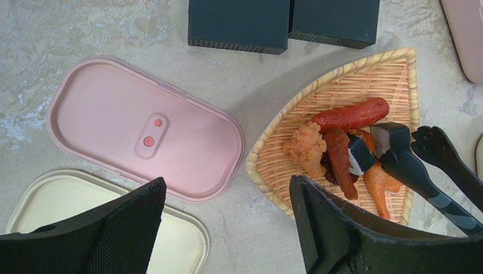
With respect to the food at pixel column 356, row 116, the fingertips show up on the left side of the frame.
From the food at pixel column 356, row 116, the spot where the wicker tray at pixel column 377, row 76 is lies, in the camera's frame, 3.0 centimetres to the right, 4.6 centimetres up and 1.2 centimetres forward.
